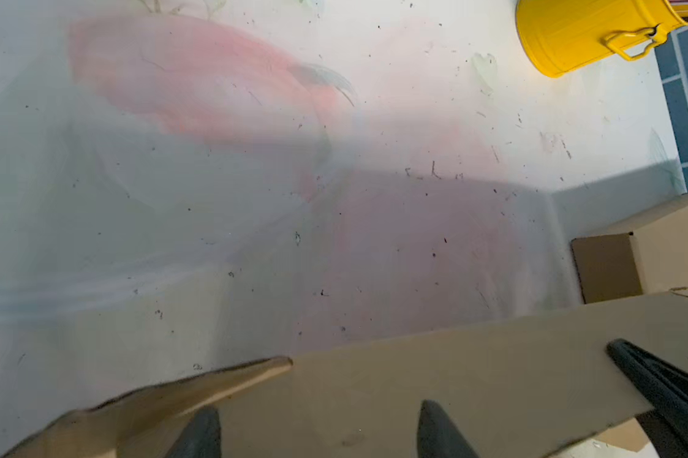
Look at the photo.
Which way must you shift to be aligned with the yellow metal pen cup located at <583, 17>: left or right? right
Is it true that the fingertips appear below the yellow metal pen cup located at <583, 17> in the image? yes
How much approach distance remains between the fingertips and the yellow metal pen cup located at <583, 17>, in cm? 34.1 centimetres
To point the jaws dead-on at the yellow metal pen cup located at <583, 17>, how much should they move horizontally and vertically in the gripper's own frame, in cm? right by 25.4 centimetres, then up by 4.5 centimetres
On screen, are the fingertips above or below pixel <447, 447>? above
